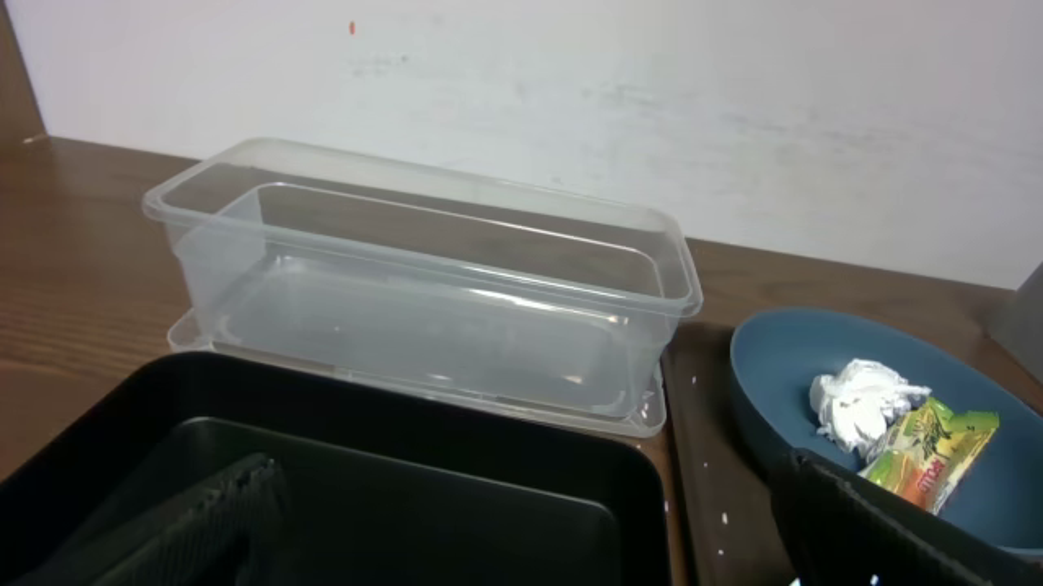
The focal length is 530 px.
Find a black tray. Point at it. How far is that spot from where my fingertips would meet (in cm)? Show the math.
Where the fingertips would meet: at (520, 481), depth ≈ 9.5 cm
Black tray: at (450, 495), depth ≈ 27.7 cm
Ahead = object depth - fingertip depth = 27.7 - 9.5 = 18.2 cm
Right of the fingertips ≈ -3.9 cm
Down from the fingertips ≈ 7.2 cm
Straight-line distance = sqrt(ahead^2 + right^2 + down^2) = sqrt(18.2^2 + (-3.9)^2 + 7.2^2) = 20.0 cm
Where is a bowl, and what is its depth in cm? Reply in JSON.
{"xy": [794, 344], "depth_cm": 39.8}
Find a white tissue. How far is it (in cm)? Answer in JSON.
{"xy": [864, 397], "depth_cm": 34.6}
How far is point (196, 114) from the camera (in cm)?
57.9
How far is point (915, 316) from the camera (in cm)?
53.7
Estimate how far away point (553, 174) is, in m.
0.593
